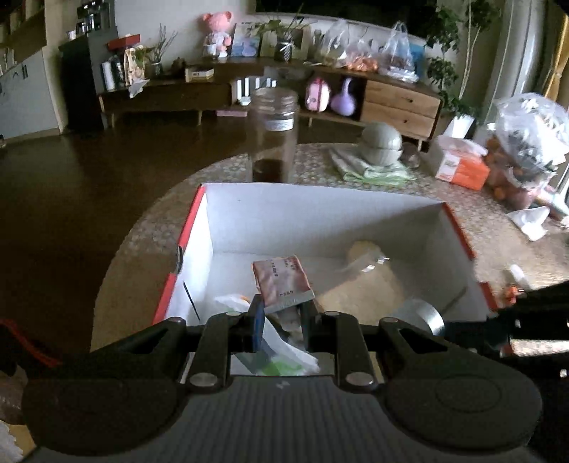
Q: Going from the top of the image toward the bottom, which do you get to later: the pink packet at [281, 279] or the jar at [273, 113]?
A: the pink packet
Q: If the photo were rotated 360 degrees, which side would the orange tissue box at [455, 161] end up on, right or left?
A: right
